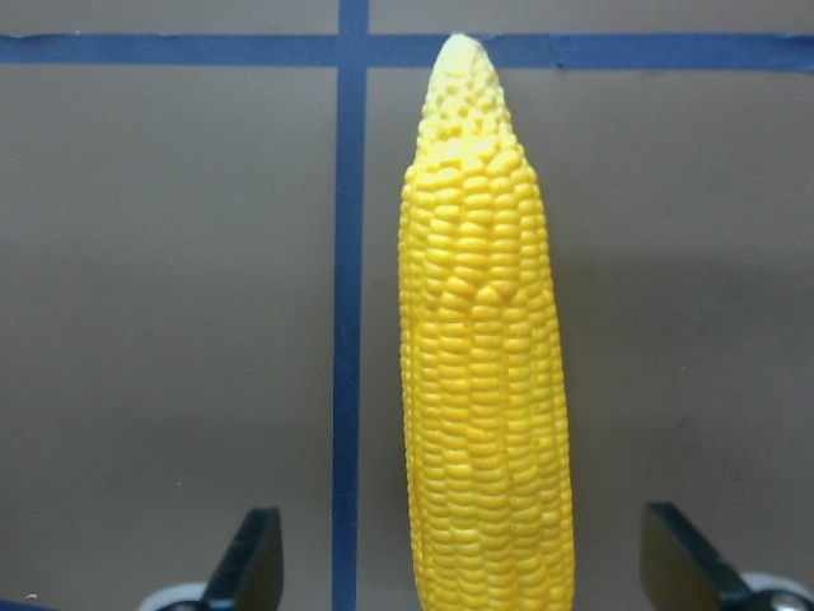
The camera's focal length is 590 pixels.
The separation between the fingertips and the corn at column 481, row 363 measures 4.4 centimetres.
